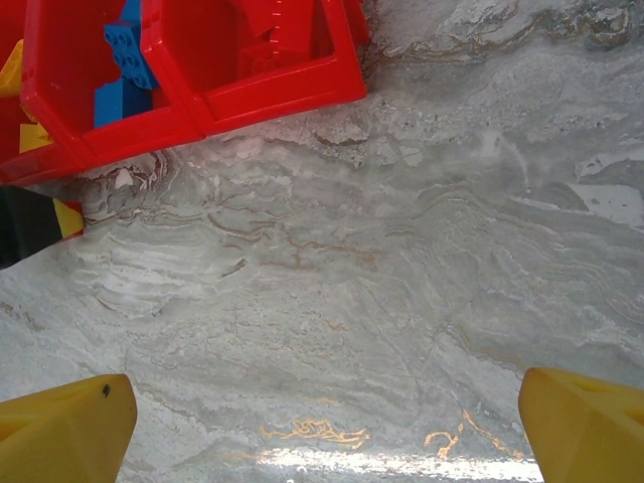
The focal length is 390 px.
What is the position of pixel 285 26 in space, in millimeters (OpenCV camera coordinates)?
(-25, -142, 258)

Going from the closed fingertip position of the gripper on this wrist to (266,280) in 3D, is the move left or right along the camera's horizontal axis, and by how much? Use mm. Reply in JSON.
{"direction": "left", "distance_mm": 42}

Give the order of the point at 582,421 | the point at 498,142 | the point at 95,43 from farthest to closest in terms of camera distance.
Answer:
the point at 95,43, the point at 498,142, the point at 582,421

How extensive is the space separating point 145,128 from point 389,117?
177 mm

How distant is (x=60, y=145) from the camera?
314mm

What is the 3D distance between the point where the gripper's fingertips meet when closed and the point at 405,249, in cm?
16.1

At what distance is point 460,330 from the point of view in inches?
8.87

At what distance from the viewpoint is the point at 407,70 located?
25.8 centimetres

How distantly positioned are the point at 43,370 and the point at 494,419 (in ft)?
1.258

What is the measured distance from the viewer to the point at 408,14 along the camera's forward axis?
10.31 inches

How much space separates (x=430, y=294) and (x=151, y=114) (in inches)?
8.95

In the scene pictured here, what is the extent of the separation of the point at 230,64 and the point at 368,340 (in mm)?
225

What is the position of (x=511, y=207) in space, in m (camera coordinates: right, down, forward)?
(0.107, -0.019, 0.222)

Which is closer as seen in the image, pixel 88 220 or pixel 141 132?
pixel 141 132

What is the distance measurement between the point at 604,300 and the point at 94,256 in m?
0.384

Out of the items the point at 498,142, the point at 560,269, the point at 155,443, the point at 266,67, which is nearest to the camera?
the point at 560,269

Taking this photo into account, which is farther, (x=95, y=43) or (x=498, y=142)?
(x=95, y=43)

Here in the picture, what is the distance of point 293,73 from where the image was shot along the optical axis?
0.235 meters

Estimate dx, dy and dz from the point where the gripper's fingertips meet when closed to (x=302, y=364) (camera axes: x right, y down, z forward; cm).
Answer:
(-1.5, 4.6, 16.8)

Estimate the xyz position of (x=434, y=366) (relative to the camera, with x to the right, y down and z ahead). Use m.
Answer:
(0.065, 0.073, 0.228)

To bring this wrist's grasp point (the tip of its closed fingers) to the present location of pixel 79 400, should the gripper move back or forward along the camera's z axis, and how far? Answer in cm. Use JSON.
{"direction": "back", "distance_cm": 1.8}

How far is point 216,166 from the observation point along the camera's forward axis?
310 millimetres

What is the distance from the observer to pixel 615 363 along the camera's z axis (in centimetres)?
19.5

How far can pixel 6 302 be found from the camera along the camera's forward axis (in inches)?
15.56

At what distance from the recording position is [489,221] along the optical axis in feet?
0.743

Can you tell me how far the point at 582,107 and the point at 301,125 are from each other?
0.174 m

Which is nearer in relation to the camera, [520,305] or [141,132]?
[520,305]
